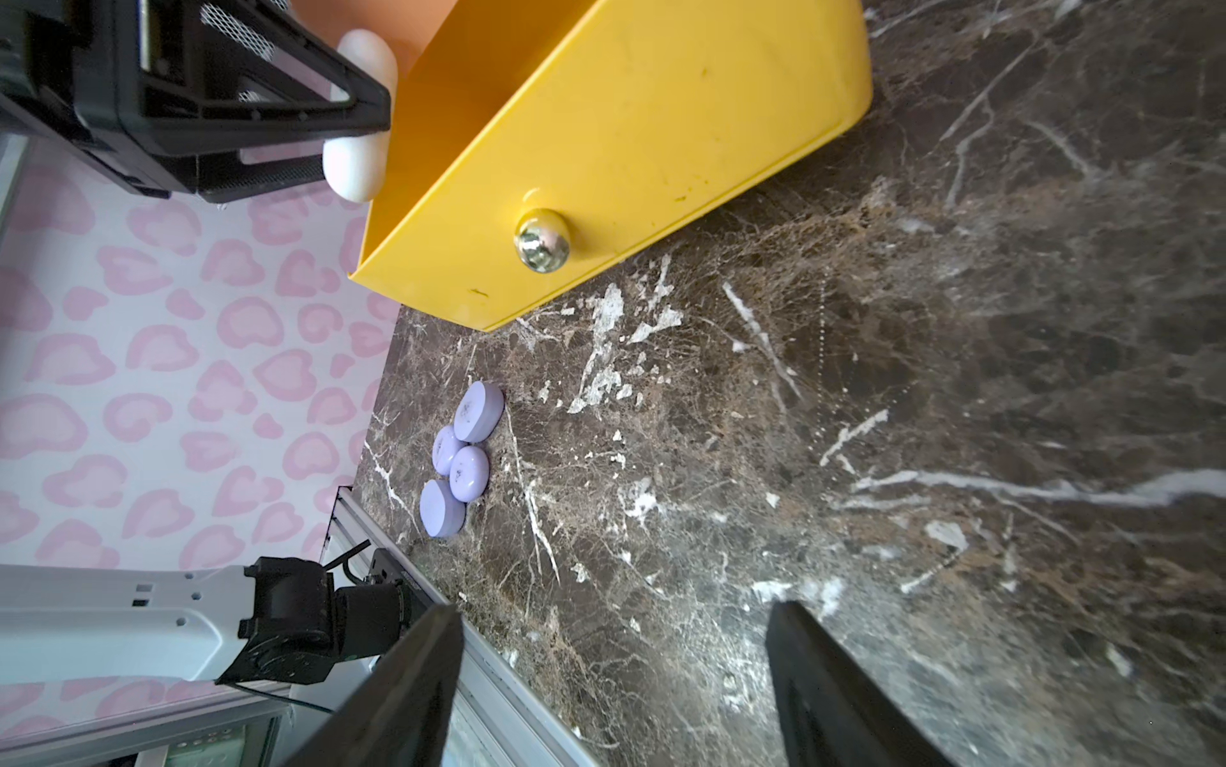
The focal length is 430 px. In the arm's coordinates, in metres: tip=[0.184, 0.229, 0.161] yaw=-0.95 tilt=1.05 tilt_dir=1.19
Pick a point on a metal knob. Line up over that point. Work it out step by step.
Metal knob: pixel (543, 232)
Going straight down, the gripper lands at: (835, 595)
Gap right in the image ≈ -0.039 m
Gap up in the image ≈ 0.124 m
Image right, in the arm's axes = (cos(yaw), sin(yaw)) = (cos(-0.95), sin(-0.95)) = (0.582, -0.813)
Image up, in the arm's axes = (-sin(yaw), cos(yaw)) = (0.813, 0.582)
Move = gap right × image right + gap up × image up = -0.039 × (0.582, -0.813) + 0.124 × (0.813, 0.582) = (0.078, 0.104) m
New position = tip + move = (0.184, 0.229) + (0.078, 0.104) = (0.262, 0.333) m
Distance to move = √(0.078² + 0.104²) = 0.130 m
Lined up before the move (within 0.02 m)? 0.130 ≥ 0.02, so no
